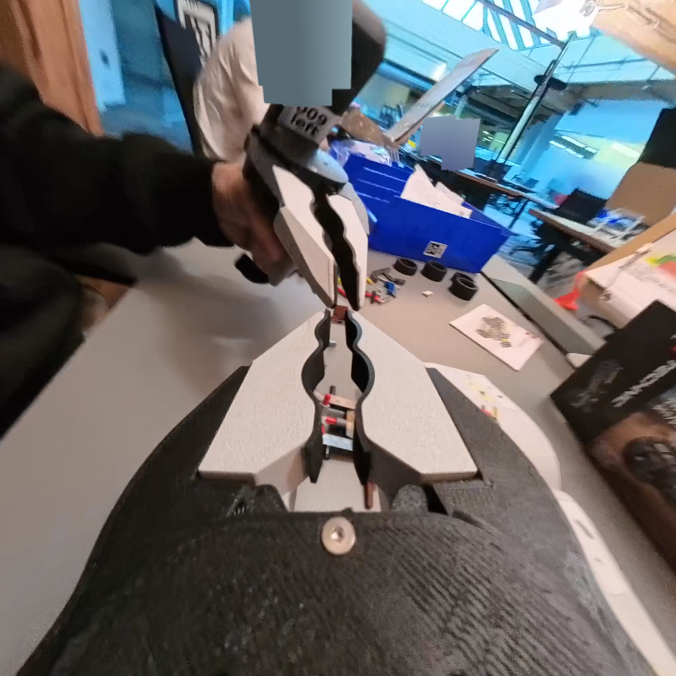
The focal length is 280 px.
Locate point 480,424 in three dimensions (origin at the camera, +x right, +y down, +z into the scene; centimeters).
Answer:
(3.8, 2.3, 7.5)

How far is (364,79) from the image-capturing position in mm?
187

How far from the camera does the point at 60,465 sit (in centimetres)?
15.2

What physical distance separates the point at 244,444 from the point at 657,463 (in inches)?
13.03

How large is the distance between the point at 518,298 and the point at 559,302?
293.1 centimetres

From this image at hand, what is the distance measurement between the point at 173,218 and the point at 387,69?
6.580m

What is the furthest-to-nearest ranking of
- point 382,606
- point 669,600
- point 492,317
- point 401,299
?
point 492,317
point 401,299
point 669,600
point 382,606

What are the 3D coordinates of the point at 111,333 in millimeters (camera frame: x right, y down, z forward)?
(-180, -3, 226)

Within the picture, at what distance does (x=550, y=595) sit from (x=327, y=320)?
0.102 meters

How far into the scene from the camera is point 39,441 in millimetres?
158

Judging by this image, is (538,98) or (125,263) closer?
(125,263)

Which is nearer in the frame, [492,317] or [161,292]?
[161,292]

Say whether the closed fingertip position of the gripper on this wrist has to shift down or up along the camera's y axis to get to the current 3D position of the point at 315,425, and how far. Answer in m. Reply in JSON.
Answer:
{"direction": "down", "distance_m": 0.037}

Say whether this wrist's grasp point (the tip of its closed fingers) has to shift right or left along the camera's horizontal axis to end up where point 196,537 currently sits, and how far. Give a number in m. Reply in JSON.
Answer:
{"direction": "left", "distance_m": 0.025}

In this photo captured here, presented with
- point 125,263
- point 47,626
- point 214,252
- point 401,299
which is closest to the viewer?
point 47,626

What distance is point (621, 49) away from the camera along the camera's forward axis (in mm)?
4427

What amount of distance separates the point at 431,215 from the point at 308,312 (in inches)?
13.25

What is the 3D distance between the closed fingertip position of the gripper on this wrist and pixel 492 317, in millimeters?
401

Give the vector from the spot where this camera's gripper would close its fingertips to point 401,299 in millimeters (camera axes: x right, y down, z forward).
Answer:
(95, -43, 272)

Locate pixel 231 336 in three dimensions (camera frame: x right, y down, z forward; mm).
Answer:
(-99, -1, 263)

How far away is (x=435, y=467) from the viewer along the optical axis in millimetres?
65

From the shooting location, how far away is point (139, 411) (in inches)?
7.34

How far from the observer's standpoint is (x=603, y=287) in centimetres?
37.5

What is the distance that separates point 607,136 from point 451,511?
7074 mm

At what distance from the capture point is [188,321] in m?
0.261

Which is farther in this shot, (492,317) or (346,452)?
(492,317)

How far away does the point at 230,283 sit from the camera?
32.5 cm
